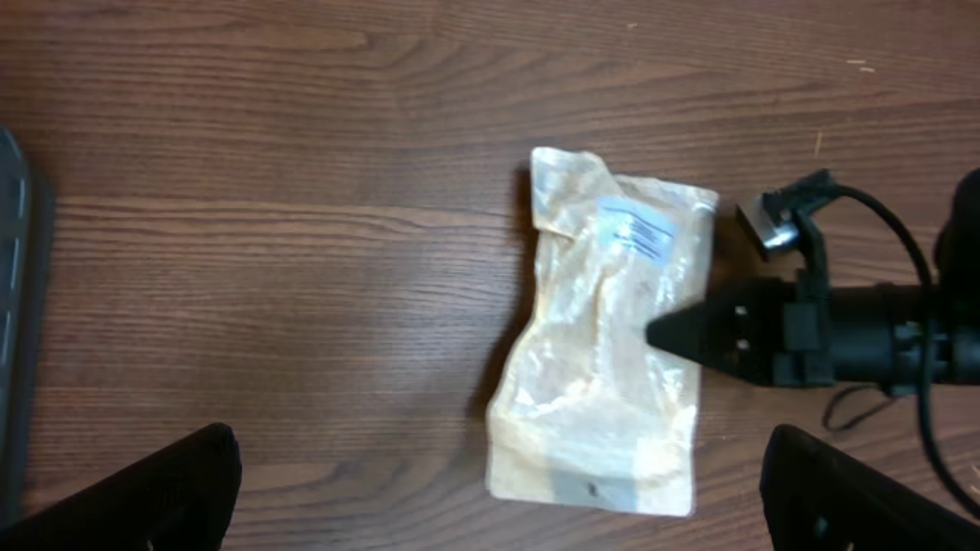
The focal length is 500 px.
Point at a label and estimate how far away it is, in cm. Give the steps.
Position in the image: (637, 230)
Endpoints: (626, 249), (642, 206)
Span in the image = sqrt((642 - 626)^2 + (249 - 206)^2) = 46 px
Real span ≈ 3.1 cm
Distance from the camera = focal length * real span / span in the image = 500 * 3.1 / 46 = 33.7 cm
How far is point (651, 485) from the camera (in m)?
0.303
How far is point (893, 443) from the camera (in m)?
0.383
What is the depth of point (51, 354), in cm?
28.4
